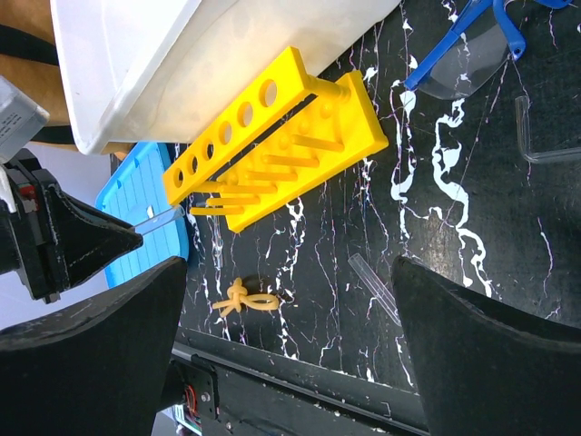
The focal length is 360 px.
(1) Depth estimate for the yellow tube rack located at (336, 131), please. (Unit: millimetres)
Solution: 334 millimetres
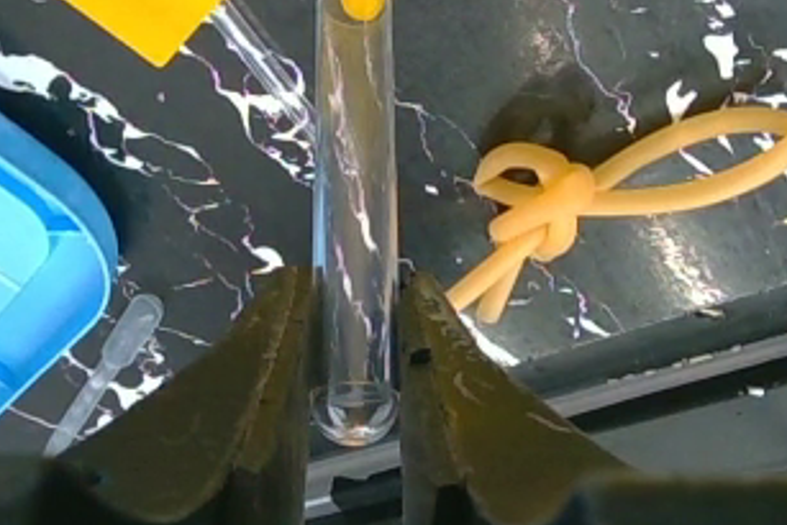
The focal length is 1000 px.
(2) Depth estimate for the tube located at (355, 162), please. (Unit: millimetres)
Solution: 147 millimetres
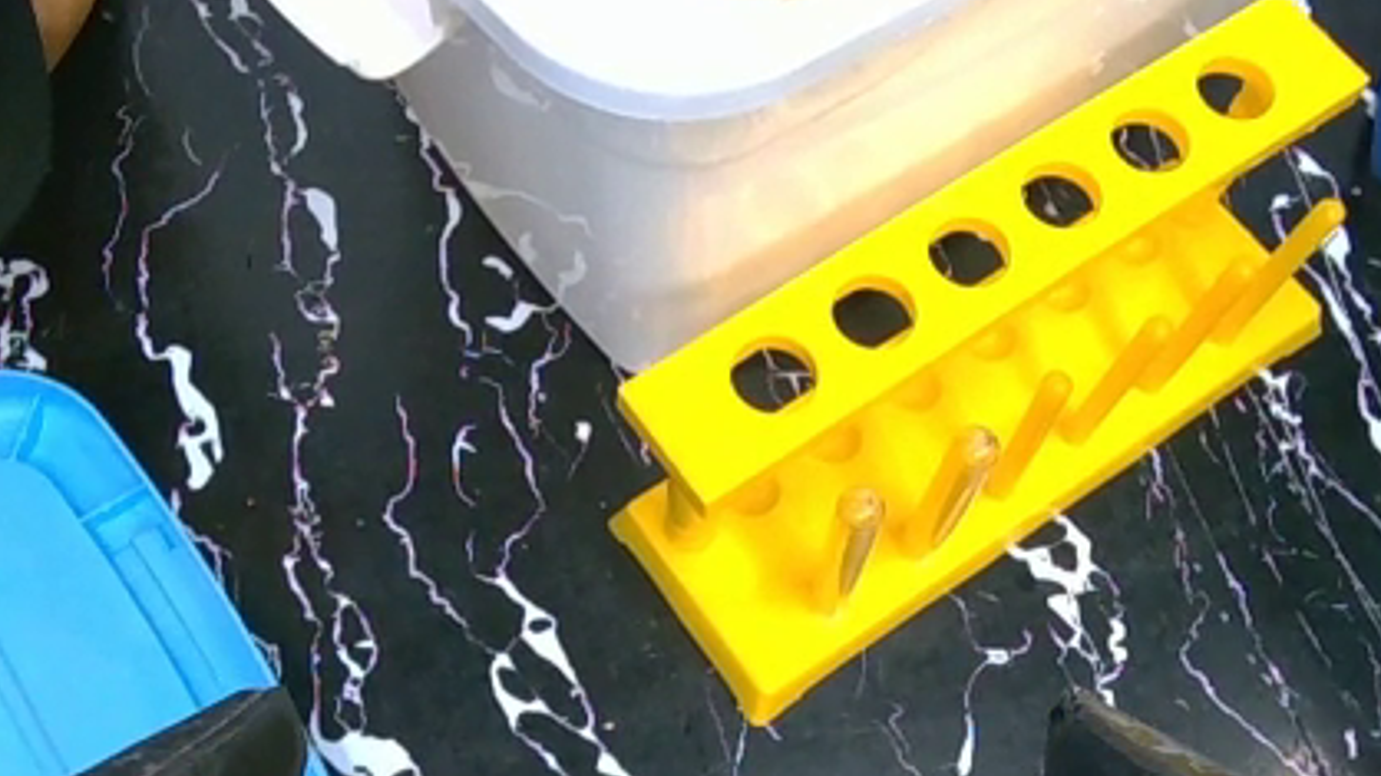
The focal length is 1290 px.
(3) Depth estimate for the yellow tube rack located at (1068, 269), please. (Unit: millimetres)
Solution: 334 millimetres
